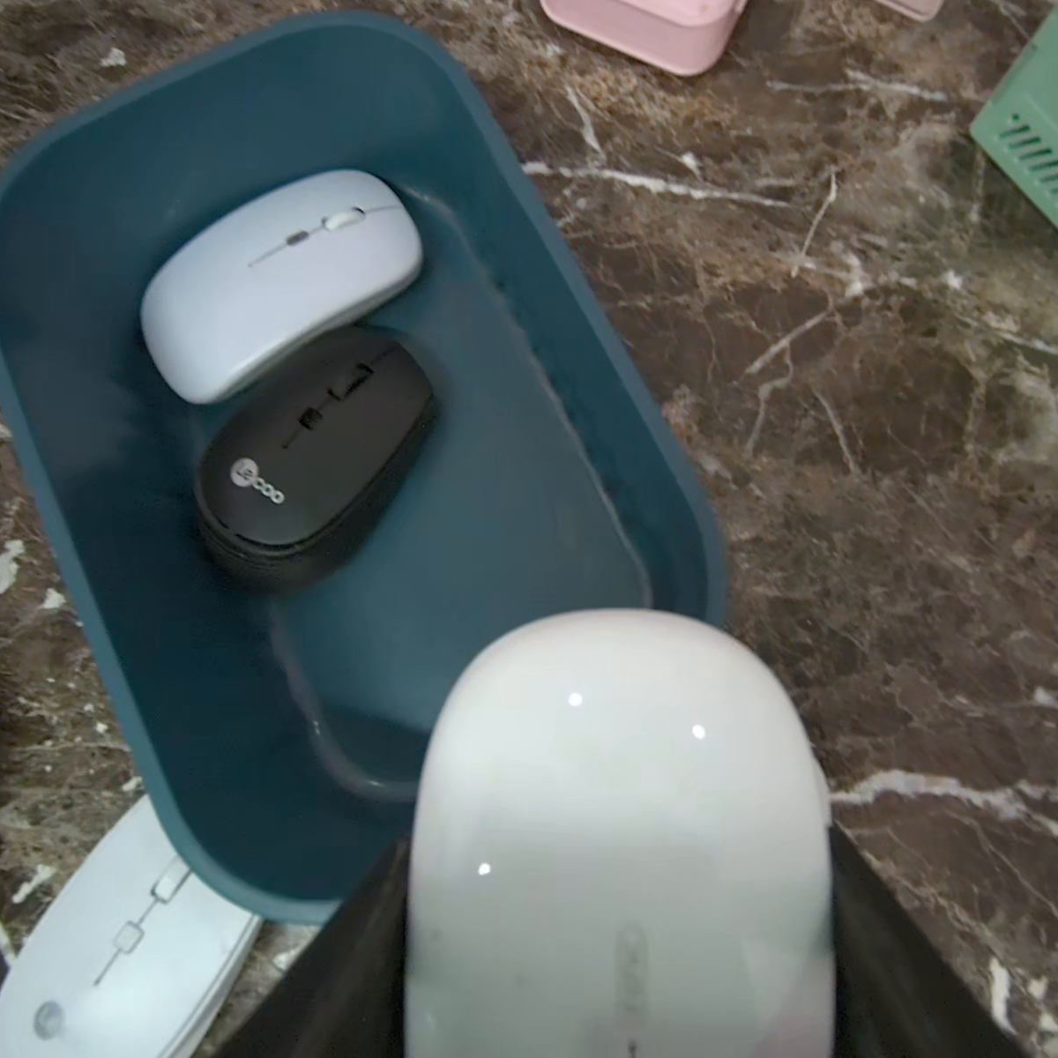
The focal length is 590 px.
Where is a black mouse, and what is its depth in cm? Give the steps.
Position in the image: (309, 457)
Opposite edges: (223, 567), (406, 349)
Size in pixels = sqrt((406 - 223)^2 + (567 - 349)^2) = 285 px
True size: about 9.7 cm
Distance = focal length * true size / size in pixels = 590 * 9.7 / 285 = 20.1 cm
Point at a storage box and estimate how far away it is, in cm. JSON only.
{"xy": [551, 512], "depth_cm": 23.4}
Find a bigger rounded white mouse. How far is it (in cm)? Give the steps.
Position in the image: (622, 875)
Opposite edges: (413, 834), (827, 834)
Size in pixels = 827 - 413 = 414 px
True size: about 5.5 cm
Distance = focal length * true size / size in pixels = 590 * 5.5 / 414 = 7.8 cm
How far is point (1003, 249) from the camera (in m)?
0.261
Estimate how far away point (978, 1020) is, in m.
0.060
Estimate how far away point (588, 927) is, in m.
0.072
